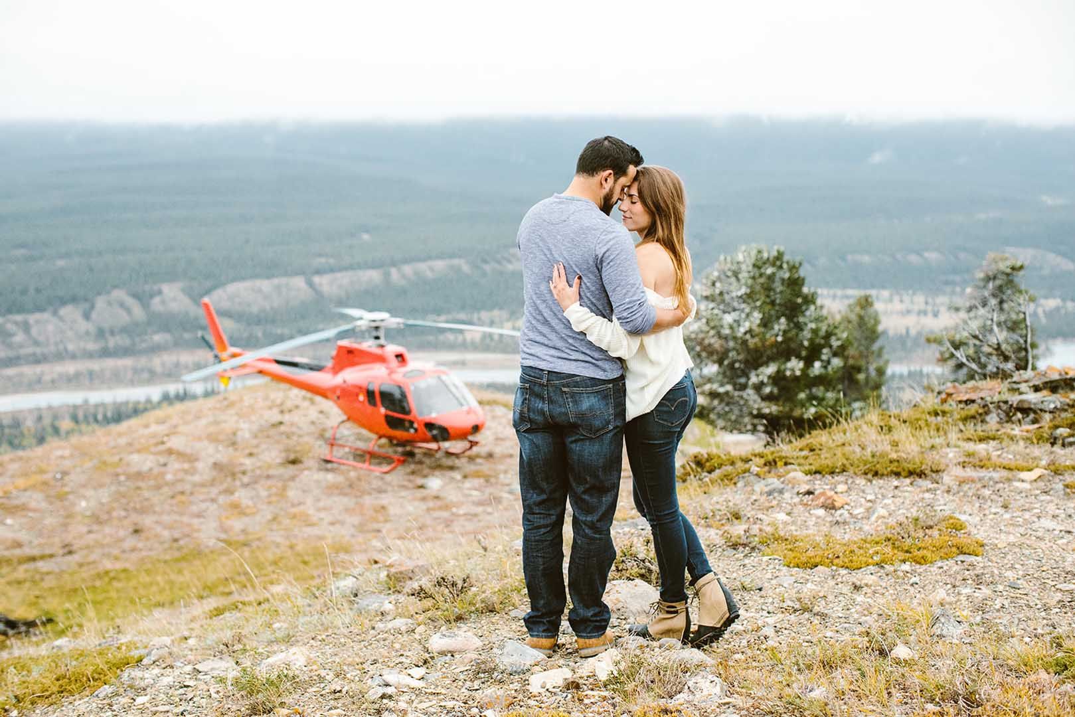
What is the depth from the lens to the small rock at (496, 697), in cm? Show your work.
Opposite edges: (478, 698), (514, 698)
Physical span parallel to the image plane ≈ 17.6 cm
Span in pixels = 514 − 478 = 36 px
Focal length ≈ 820 px
Depth = focal length × physical span / span in pixels = 820 × 17.6 / 36 = 400.9 cm
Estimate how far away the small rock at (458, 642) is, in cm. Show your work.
Opposite edges: (428, 642), (482, 642)
Physical span parallel to the image plane ≈ 32.0 cm
Span in pixels = 482 − 428 = 54 px
Depth = focal length × physical span / span in pixels = 820 × 32.0 / 54 = 485.9 cm
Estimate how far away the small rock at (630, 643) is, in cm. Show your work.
Opposite edges: (612, 642), (650, 644)
Physical span parallel to the image plane ≈ 21.1 cm
Span in pixels = √((650 − 612)² + (644 − 642)²) = 38 px
Depth = focal length × physical span / span in pixels = 820 × 21.1 / 38 = 455.3 cm
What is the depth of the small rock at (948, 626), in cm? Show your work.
Opposite edges: (930, 628), (963, 628)
Physical span parallel to the image plane ≈ 17.2 cm
Span in pixels = 963 − 930 = 33 px
Depth = focal length × physical span / span in pixels = 820 × 17.2 / 33 = 427.4 cm
